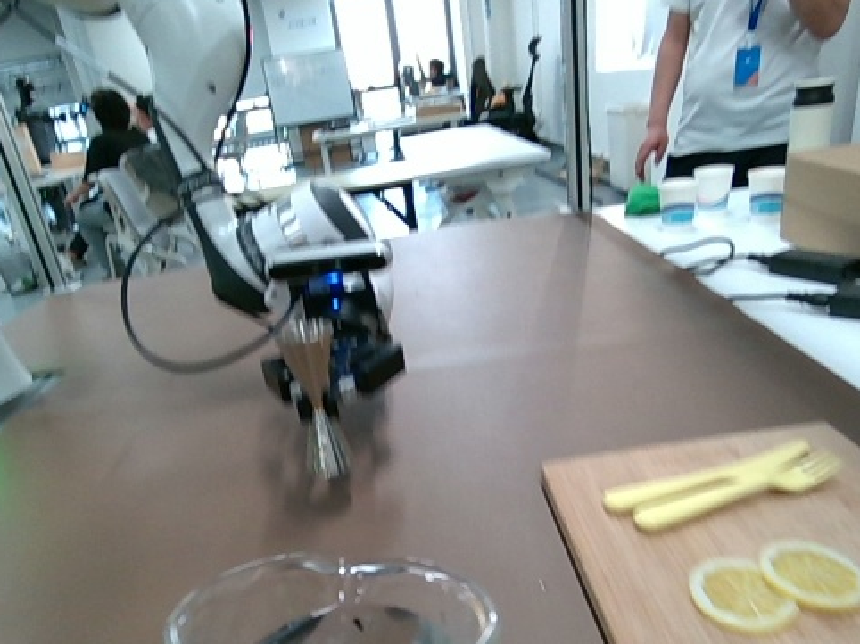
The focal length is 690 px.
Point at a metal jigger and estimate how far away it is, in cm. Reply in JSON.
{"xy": [305, 336], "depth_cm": 54.5}
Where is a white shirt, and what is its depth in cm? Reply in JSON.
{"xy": [727, 116], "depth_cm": 175.1}
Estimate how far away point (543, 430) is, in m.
0.656
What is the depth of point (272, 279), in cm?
60.1
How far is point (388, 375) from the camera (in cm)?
60.9
